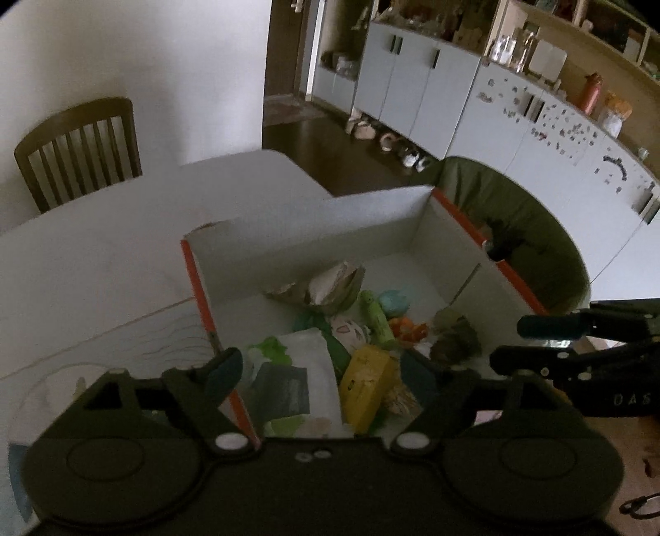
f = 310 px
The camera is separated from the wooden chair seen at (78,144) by 0.710 m.
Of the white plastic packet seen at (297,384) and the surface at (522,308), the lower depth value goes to the white plastic packet seen at (297,384).
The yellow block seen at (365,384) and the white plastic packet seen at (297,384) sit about 0.055 m from each other.
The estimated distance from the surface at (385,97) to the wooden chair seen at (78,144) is 2.009 m.
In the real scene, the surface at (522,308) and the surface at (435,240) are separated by 0.135 m, point to point.
